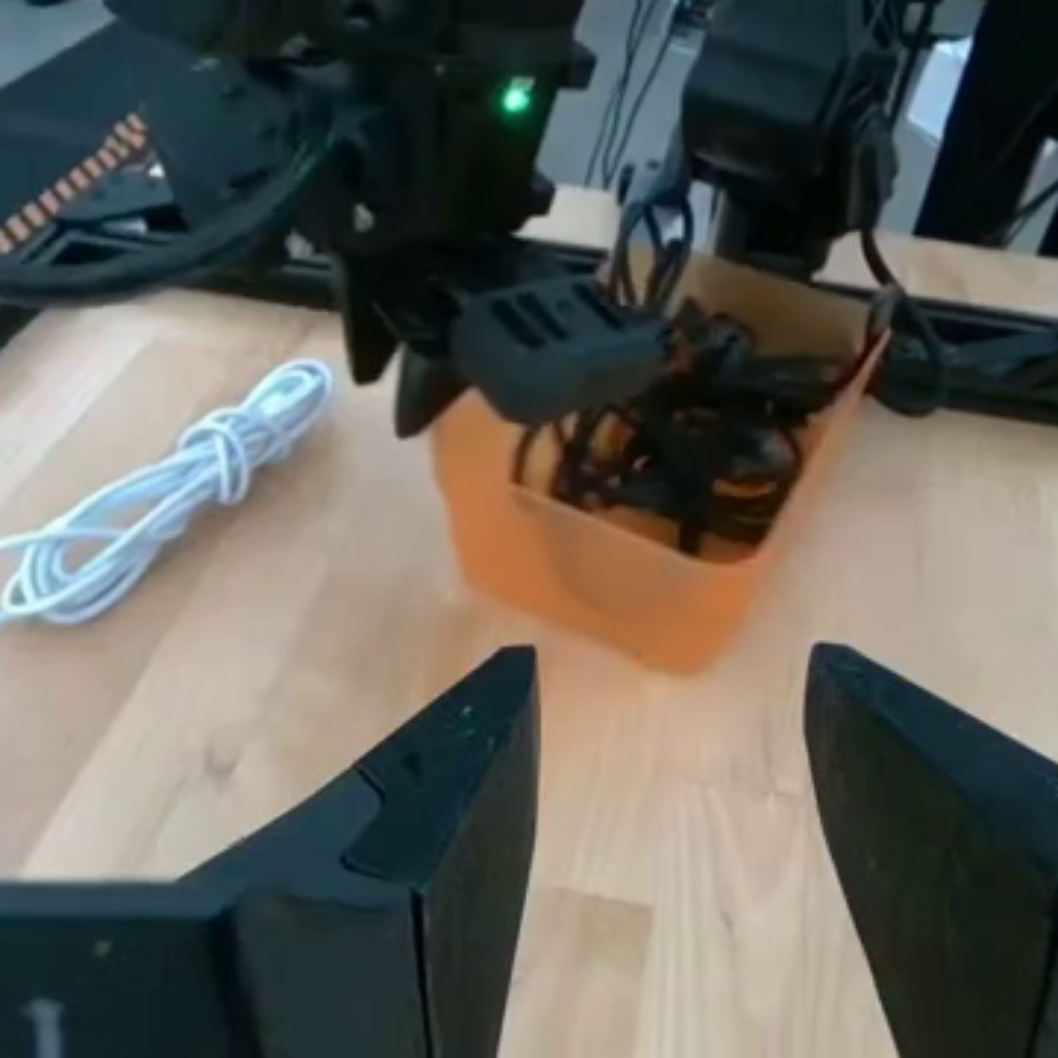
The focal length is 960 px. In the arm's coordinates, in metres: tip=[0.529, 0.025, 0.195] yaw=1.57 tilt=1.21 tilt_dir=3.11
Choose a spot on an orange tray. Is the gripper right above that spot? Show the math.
Orange tray: at (645, 559)
Going straight down, the gripper lands: below the image
Offset right in the image ≈ 0.019 m
Offset up in the image ≈ 0.158 m
Image right, in the arm's axes = (cos(yaw), sin(yaw)) = (cos(1.57), sin(1.57)) = (0.001, 1.000)
Image up, in the arm's axes = (-sin(yaw), cos(yaw)) = (-1.000, 0.001)
Move = offset right × image right + offset up × image up = 0.019 × (0.001, 1.000) + 0.158 × (-1.000, 0.001) = (-0.158, 0.019) m
Goal = tip + move = (0.529, 0.025) + (-0.158, 0.019) = (0.371, 0.044) m
Distance to move = √((-0.158)² + 0.019²) = 0.159 m
Lined up (within 0.02 m)? 0.159 ≥ 0.02, so no
